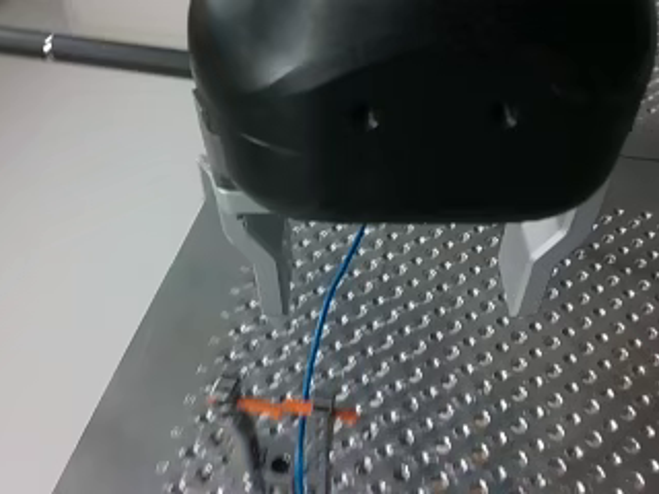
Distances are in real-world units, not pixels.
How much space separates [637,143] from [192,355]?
1.304 feet

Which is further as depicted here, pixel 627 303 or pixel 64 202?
pixel 64 202

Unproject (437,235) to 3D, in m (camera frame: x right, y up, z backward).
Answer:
(0.077, 0.008, -0.445)

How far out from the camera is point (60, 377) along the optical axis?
369 mm

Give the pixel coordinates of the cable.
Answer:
(322, 318)

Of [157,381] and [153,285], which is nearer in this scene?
[157,381]

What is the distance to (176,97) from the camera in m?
0.581

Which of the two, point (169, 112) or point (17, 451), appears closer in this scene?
point (17, 451)

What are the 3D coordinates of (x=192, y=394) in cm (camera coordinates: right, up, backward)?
(-7.7, -8.3, -35.2)

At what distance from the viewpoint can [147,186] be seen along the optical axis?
0.491 metres

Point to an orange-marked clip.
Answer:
[283, 408]

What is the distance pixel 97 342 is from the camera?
15.21 inches

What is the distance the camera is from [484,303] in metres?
0.401

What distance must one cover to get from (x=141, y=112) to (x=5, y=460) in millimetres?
326

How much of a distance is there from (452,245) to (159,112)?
0.292 m

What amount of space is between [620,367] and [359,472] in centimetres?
17.1

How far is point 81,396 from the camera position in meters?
0.360

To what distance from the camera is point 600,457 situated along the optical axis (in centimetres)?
32.7

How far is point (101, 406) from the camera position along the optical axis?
35.2cm
